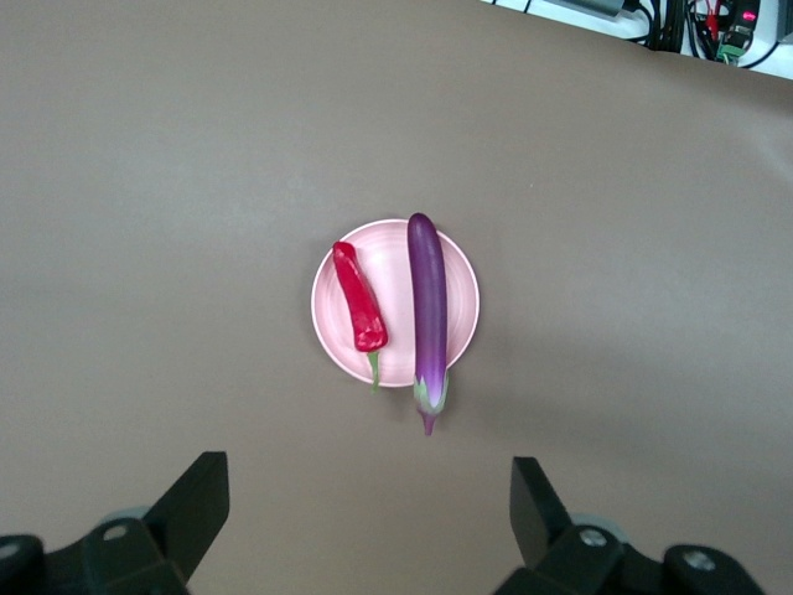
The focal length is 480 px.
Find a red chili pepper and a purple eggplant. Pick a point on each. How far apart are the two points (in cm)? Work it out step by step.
Red chili pepper: at (369, 331), depth ≈ 55.4 cm
Purple eggplant: at (428, 272), depth ≈ 53.7 cm
Difference across the image ≈ 9.4 cm
Depth difference = 55.4 - 53.7 = 1.7 cm
Distance = √(difference across the image² + depth difference²) = √(9.4² + 1.7²) = 9.6 cm
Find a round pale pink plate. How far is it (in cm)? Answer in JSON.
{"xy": [381, 241], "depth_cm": 58.4}
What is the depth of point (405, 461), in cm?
61.1
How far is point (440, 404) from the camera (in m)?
0.542
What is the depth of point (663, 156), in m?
0.591
